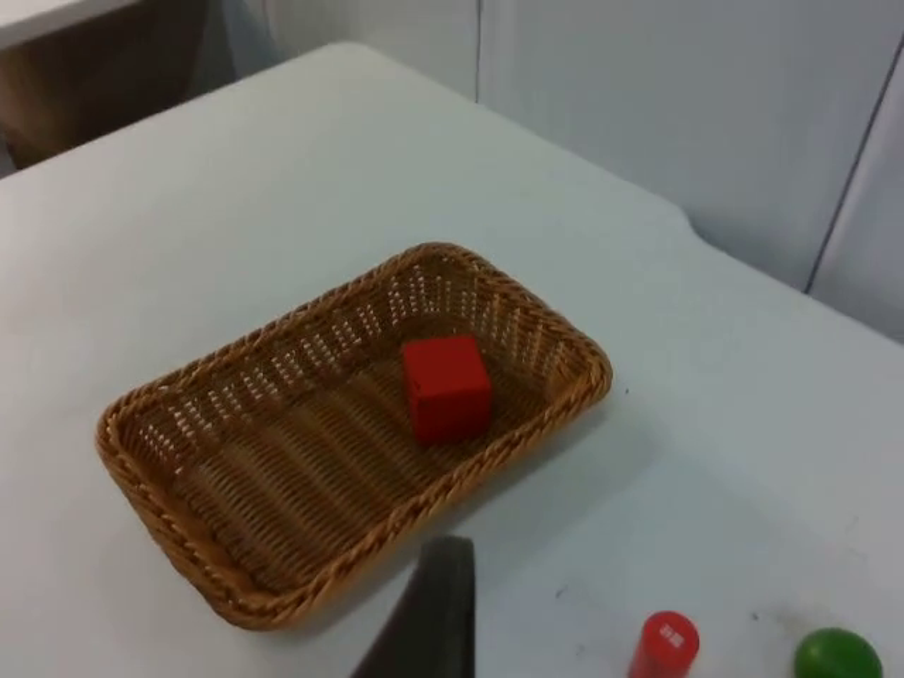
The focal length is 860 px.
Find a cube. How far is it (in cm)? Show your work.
Location: (447, 380)
Endpoints: (441, 338), (456, 440)
Span in pixels = sqrt((456 - 441)^2 + (440 - 338)^2) = 103 px
Actual span ≈ 7.0 cm
Depth = focal length * actual span / span in pixels = 860 * 7.0 / 103 = 58.4 cm
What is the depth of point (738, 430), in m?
0.612
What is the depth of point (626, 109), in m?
0.790
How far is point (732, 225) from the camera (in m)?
0.770
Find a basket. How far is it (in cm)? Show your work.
Location: (271, 465)
Endpoints: (159, 546), (519, 283)
Span in pixels = sqrt((519 - 159)^2 + (546 - 283)^2) = 446 px
Actual span ≈ 29.9 cm
Depth = focal length * actual span / span in pixels = 860 * 29.9 / 446 = 57.7 cm
